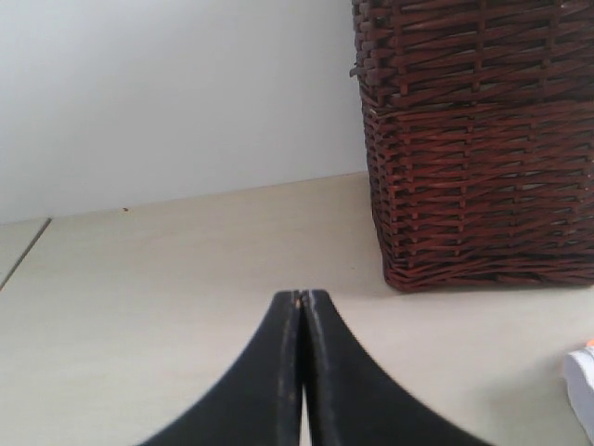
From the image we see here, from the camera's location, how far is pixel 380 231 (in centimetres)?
52.4

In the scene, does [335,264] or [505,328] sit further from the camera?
[335,264]

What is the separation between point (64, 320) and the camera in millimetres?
514

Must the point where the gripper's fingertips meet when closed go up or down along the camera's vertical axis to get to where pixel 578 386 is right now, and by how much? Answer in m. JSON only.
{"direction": "down", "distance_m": 0.108}

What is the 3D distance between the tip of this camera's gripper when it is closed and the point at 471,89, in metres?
0.284

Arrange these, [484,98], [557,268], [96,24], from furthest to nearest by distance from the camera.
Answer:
[96,24], [557,268], [484,98]

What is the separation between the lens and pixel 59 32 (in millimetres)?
578

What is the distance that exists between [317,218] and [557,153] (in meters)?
0.311

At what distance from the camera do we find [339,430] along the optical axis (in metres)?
0.060

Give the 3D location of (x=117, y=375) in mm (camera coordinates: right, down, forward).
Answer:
(-168, 164, 436)

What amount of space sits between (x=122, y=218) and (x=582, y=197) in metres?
0.588

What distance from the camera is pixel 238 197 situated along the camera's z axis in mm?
698

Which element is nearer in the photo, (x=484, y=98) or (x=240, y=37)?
(x=484, y=98)

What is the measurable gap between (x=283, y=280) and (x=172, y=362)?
0.147 metres

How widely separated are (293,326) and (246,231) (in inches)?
20.61

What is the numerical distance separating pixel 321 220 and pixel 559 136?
313 millimetres

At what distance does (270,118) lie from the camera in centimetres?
65.4

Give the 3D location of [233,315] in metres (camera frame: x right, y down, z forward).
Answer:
(-0.065, 0.119, 0.483)

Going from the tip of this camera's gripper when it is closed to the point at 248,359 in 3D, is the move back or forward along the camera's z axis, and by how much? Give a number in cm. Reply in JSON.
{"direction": "back", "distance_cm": 3.7}

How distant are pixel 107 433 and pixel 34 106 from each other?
447mm

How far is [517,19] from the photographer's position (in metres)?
0.315

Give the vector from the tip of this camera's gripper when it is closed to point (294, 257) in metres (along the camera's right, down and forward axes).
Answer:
(-0.003, 0.036, 0.433)

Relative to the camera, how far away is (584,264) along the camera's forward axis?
43.9cm

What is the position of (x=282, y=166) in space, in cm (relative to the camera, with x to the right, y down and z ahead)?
(-2.0, -5.4, 69.7)

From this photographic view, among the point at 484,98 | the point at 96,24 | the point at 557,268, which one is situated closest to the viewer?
the point at 484,98

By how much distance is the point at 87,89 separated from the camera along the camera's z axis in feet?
2.026

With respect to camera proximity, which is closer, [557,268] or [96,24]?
[557,268]
